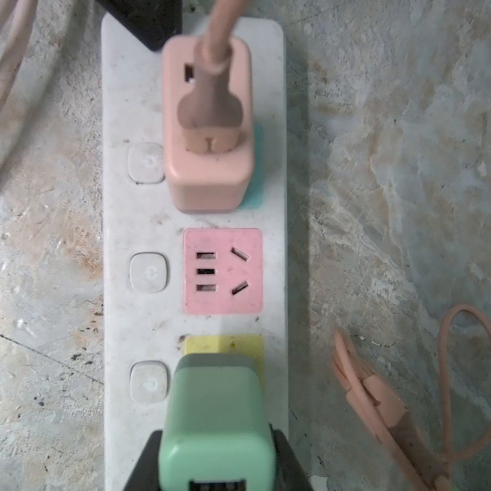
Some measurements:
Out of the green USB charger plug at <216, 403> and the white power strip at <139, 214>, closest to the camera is the green USB charger plug.
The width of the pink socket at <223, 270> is 0.03 m.
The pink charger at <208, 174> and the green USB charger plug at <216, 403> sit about 0.06 m from each other.
